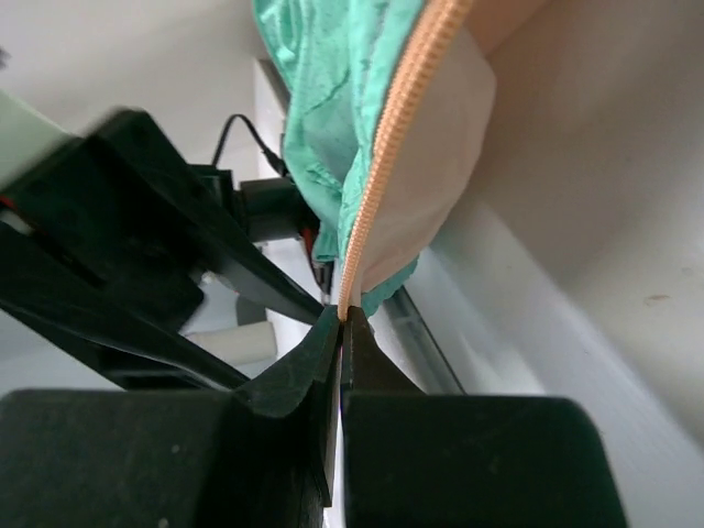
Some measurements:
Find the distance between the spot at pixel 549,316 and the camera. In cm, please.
15.0 cm
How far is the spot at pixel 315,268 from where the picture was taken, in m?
0.427 m
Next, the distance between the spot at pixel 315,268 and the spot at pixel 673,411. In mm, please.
342 mm
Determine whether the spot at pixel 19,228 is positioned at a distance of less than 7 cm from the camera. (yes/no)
no
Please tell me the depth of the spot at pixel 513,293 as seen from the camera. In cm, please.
16.7 cm
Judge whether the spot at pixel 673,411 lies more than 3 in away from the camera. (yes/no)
yes
